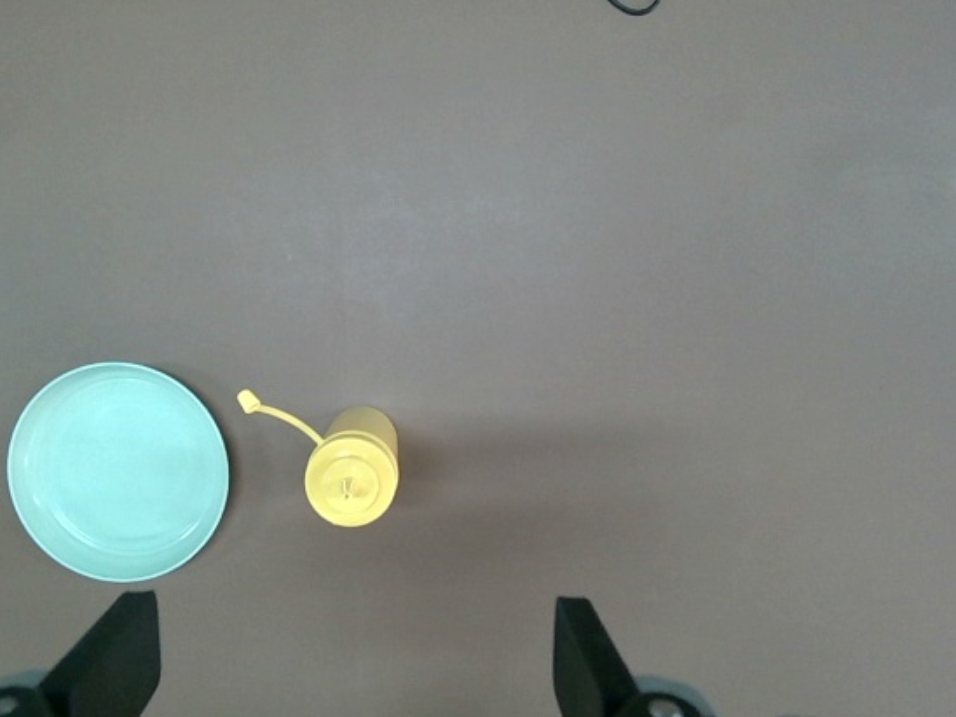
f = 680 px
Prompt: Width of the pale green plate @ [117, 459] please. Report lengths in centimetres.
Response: 19.7

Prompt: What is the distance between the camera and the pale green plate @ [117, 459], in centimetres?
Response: 61.2

